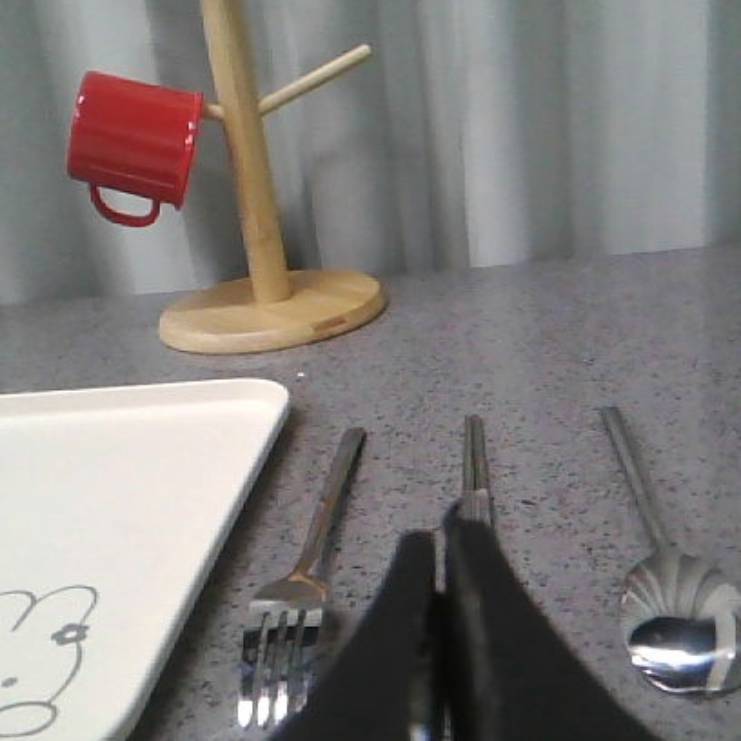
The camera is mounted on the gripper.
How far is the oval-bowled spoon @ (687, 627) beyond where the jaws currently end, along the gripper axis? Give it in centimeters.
about 11.3 cm
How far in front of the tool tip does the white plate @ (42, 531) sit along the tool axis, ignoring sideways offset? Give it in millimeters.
about 208 mm
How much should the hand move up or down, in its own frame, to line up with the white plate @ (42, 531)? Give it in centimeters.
12.1 cm down
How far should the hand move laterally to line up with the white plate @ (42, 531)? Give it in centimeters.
15.7 cm to the left
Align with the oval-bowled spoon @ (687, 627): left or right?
right
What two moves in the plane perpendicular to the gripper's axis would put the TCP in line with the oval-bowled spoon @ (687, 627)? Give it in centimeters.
6.9 cm to the right; 9.3 cm down
